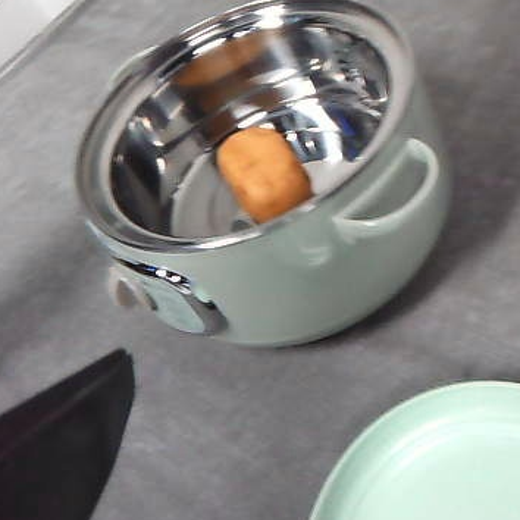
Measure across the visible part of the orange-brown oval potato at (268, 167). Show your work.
True size ≈ 4.9 cm
Edges: (232, 189), (292, 153)
Size in the image = √((292 − 232)² + (189 − 153)²) = 70 px
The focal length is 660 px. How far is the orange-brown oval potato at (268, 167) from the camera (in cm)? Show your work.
Distance = focal length × true size / size in the image = 660 × 4.9 / 70 = 46.2 cm
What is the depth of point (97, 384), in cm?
10.8
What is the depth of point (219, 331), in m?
0.428
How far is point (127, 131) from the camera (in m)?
0.456
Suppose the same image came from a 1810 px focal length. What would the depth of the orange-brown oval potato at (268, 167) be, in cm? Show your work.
Distance = focal length × true size / size in the image = 1810 × 4.9 / 70 = 126.7 cm
